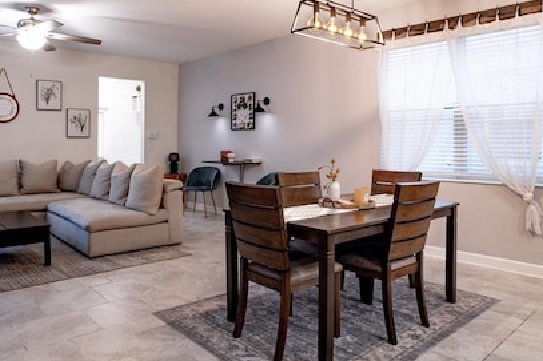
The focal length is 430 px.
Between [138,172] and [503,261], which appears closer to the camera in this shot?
[503,261]

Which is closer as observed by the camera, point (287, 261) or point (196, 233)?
point (287, 261)

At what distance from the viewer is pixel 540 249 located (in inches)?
150

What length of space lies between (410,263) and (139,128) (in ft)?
20.9

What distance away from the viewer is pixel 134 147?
859 cm

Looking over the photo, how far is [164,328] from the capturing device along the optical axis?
8.85 feet

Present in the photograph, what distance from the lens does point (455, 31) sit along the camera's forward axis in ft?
13.3

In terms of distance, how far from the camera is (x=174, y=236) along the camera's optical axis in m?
4.79

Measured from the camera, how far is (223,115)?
678 cm

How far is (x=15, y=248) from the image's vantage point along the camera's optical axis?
4.53 m

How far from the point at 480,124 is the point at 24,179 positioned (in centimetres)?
558

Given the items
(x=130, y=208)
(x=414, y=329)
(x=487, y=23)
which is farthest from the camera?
(x=130, y=208)

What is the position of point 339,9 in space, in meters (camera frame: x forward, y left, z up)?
(2.95, -0.47, 1.20)

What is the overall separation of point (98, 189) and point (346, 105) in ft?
10.8

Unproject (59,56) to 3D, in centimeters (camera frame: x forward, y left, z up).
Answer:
(628, 325, 190)

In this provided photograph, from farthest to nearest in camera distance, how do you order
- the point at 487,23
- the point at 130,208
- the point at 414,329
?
the point at 130,208
the point at 487,23
the point at 414,329

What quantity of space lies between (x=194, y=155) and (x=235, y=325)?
5139 millimetres

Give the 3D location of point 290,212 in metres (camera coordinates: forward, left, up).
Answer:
(2.72, -0.11, -0.20)

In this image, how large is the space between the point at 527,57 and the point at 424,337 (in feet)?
8.50

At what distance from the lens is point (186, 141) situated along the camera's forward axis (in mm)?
7584

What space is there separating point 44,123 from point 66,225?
2.34 metres

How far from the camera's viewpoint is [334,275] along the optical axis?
226cm
